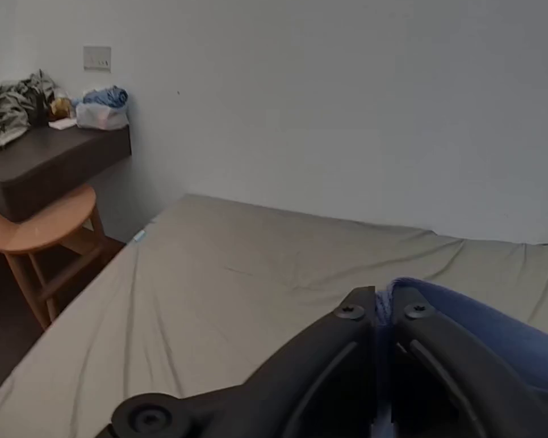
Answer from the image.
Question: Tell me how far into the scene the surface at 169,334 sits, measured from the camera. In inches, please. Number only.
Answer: 28.9

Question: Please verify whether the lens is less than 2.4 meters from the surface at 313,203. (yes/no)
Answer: Yes.

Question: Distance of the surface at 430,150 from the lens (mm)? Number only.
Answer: 912

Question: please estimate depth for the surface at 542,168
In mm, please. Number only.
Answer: 811

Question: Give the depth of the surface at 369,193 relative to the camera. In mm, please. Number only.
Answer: 1055

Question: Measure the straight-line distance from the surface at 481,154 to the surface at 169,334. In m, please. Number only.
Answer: 1.028

